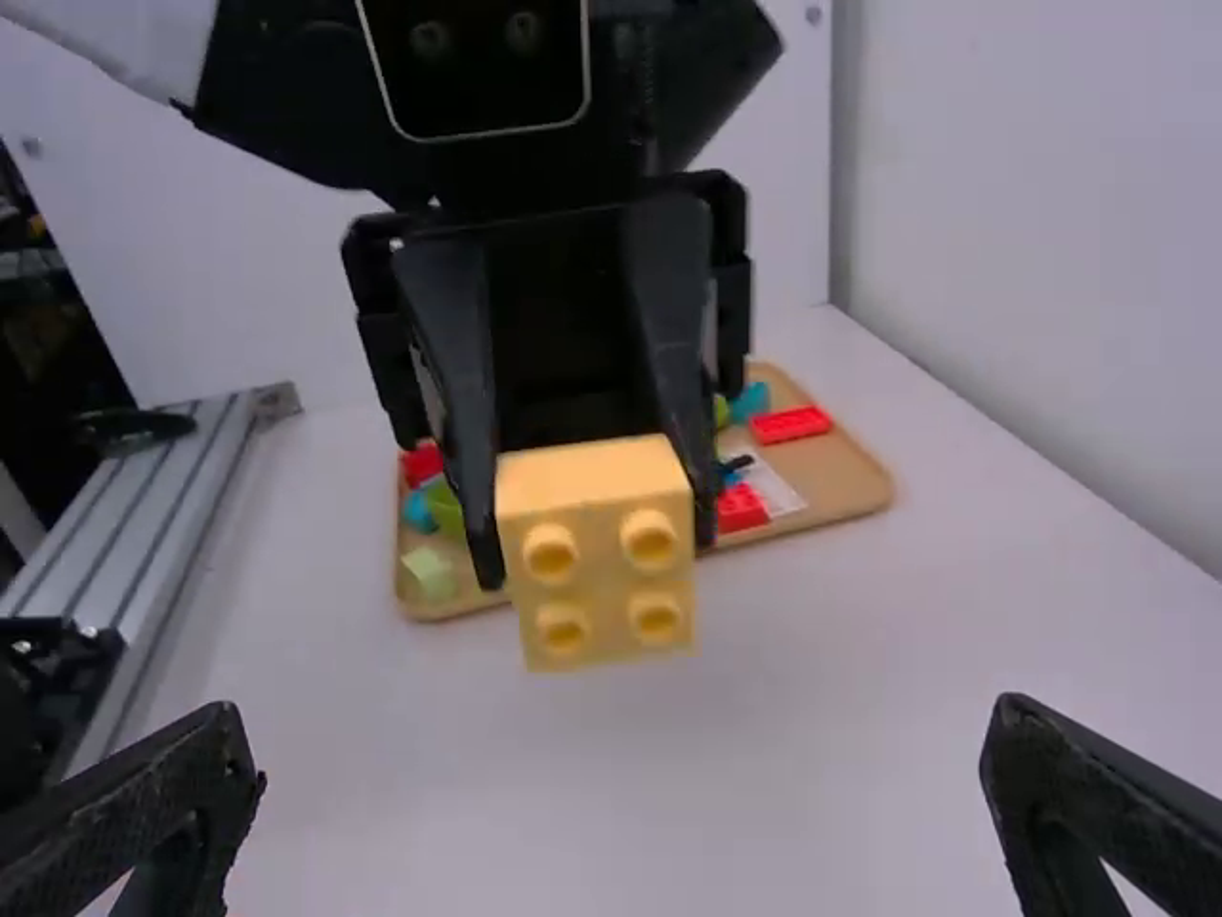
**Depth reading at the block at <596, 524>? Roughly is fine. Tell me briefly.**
That's 5 inches.

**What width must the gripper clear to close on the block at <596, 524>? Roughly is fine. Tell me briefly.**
Somewhere near 1 inch.

